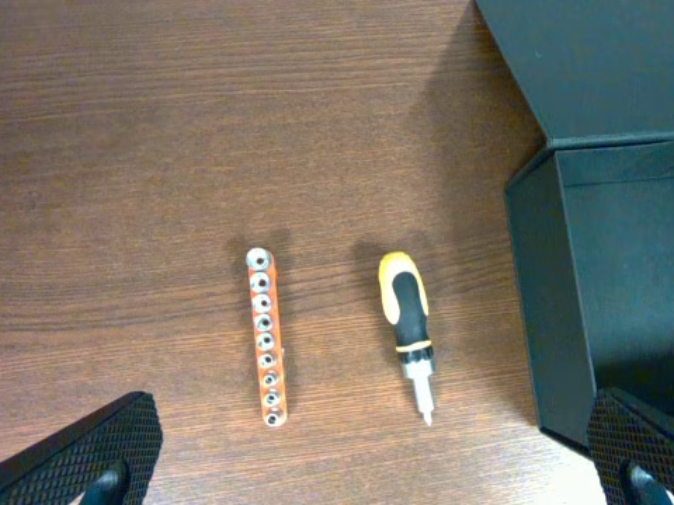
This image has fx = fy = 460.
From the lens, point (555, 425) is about 28.9 centimetres away.
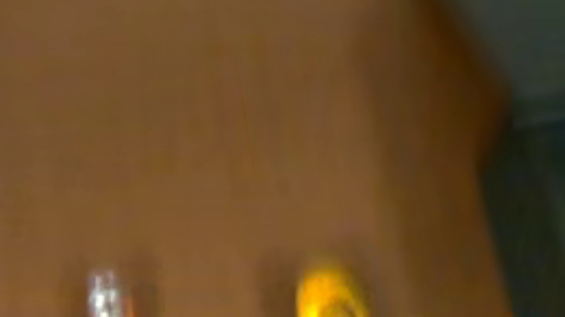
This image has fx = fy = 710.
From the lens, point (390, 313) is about 33.9 centimetres away.
